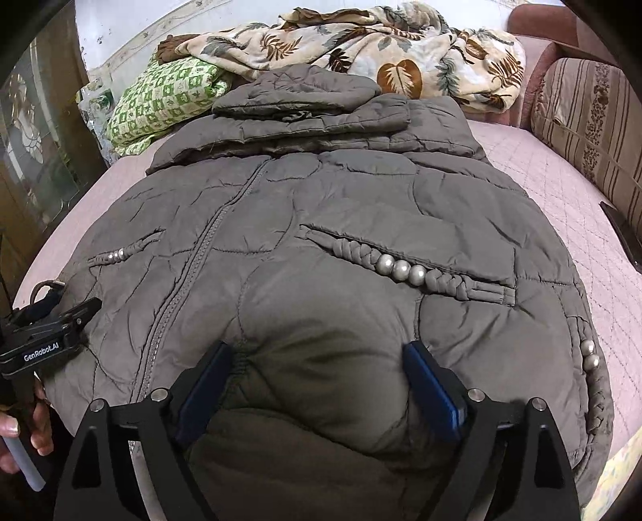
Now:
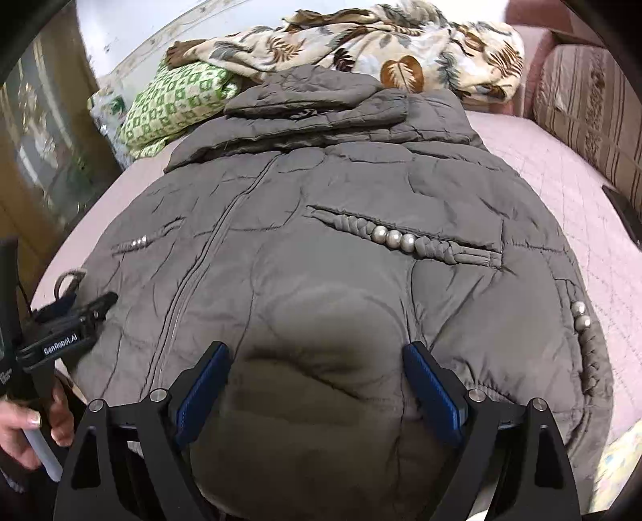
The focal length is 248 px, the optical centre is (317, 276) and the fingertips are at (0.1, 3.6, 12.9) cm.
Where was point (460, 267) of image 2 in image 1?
[472, 305]
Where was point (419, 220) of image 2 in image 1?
[428, 248]
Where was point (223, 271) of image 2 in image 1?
[205, 303]
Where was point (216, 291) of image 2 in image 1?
[197, 328]
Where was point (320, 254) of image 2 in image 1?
[318, 288]
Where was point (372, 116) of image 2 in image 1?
[372, 123]
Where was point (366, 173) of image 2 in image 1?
[366, 186]
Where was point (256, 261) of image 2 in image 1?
[244, 295]
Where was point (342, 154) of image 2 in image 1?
[339, 163]
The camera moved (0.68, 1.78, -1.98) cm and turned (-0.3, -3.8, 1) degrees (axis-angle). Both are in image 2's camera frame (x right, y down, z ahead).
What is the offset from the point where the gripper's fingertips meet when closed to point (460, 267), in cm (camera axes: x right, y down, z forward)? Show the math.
Match in image 1: (472, 305)
Lens distortion: too large to triangulate
Estimated depth ≈ 12.1 cm
Right of the camera ≈ 8.0 cm
Down from the camera ≈ -0.5 cm
From the fingertips = (right, down, depth) − fingertips = (8.0, -0.5, 12.1) − (0.1, 3.6, 12.9) = (7.9, -4.1, -0.8) cm
If I closed now, would that point be between the fingertips? no
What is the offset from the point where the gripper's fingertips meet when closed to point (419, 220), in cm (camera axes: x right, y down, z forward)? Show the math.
Match in image 1: (428, 248)
Lens distortion: small
Without the rotation = (428, 248) rotated by (0.3, 3.8, -1) degrees = (448, 244)
Disparity in x = 448 − 419 = 29 px
Pixels from centre = 448 − 317 = 131 px
Depth = (focal length × move right − pixels from centre × move ahead) ÷ disparity = (248 × 0.68 − 131 × (-1.98)) ÷ 29 = (168.64 − (-259.38)) ÷ 29 = 428.02 ÷ 29 = 14.8 cm
Right of the camera ≈ 6.6 cm
Down from the camera ≈ -3.6 cm
From the fingertips = (right, down, depth) − fingertips = (6.6, -3.6, 14.8) − (0.1, 3.6, 12.9) = (6.5, -7.2, 1.9) cm
If I closed now, would that point be between the fingertips? no
